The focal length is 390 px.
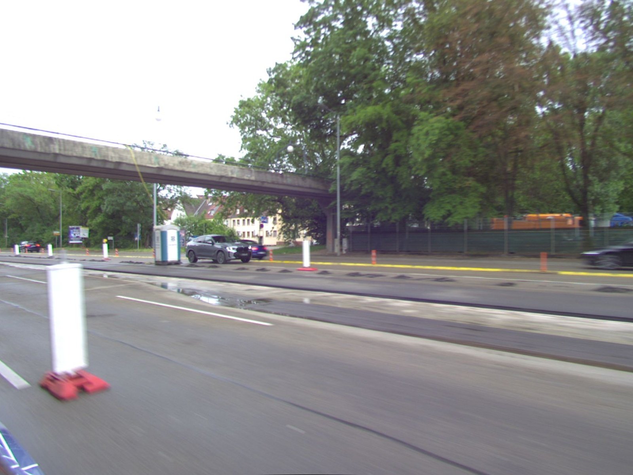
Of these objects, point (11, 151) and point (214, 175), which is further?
point (214, 175)

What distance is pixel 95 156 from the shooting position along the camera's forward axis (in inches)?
692

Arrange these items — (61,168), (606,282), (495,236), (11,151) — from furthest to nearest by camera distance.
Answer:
(495,236) → (61,168) → (11,151) → (606,282)

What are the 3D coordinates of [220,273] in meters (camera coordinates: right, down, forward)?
(-4.04, 1.47, 16.56)

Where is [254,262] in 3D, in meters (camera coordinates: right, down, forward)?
(-3.79, 1.50, 24.24)

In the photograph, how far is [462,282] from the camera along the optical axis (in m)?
11.5

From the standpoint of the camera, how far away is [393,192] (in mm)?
27053

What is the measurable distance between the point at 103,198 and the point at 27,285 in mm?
48839

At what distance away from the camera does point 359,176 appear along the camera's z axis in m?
25.9

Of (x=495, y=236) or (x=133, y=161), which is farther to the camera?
(x=495, y=236)

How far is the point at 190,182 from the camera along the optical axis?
22994 millimetres

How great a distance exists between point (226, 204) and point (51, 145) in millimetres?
25162

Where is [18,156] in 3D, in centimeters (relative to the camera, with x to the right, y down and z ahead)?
(-1186, -314, 1552)

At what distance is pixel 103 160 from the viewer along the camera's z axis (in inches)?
706

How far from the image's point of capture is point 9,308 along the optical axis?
9.14m

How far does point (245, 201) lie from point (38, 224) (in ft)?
173

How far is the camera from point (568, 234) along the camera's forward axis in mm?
22439

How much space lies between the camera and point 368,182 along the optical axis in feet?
87.8

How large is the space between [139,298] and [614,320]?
10151 millimetres

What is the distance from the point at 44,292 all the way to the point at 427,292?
11.3 meters

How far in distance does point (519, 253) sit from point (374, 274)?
14.0 meters

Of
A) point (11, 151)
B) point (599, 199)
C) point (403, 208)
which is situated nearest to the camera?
point (11, 151)

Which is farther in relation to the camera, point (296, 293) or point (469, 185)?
point (469, 185)
